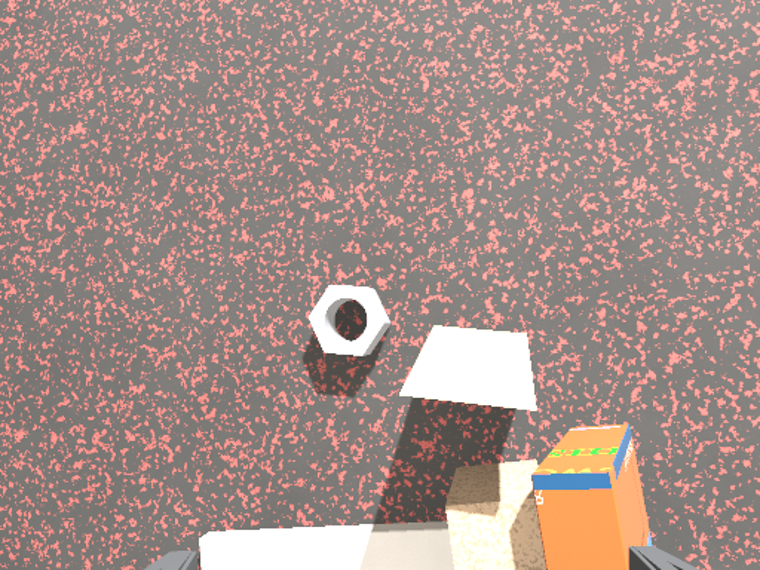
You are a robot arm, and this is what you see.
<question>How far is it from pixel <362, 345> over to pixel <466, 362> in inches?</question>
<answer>2.4</answer>
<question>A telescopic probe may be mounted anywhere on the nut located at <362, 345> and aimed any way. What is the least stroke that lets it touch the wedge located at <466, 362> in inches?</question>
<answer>0.8</answer>
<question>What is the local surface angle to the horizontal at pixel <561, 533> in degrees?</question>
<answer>16</answer>
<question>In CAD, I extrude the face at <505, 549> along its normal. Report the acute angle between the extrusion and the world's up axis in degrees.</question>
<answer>0</answer>
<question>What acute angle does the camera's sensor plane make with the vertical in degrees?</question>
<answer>78</answer>
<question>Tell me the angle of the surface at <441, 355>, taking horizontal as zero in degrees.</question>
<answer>76</answer>
